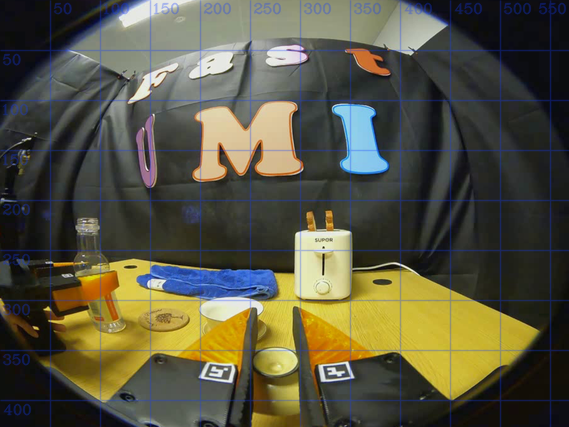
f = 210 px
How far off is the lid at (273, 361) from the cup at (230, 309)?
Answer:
Roughly 19.1 cm in a straight line.
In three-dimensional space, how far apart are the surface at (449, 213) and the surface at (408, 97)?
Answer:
Close to 53.8 cm.
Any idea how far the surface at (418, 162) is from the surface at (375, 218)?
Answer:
Around 27.7 cm.
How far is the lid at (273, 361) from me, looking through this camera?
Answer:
Somewhere near 8.1 cm.
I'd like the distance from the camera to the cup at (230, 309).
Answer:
That's 24.6 cm.
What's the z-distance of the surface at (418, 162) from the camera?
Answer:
55.8 cm from the camera.
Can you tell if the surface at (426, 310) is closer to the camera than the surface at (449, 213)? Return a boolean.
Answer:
True
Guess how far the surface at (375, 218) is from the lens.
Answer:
Somewhere near 58.8 cm.
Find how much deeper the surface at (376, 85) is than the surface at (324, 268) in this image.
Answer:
Close to 21.4 cm.
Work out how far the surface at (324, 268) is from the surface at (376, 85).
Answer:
It comes to 81.3 cm.
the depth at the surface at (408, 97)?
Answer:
57.1 cm from the camera.
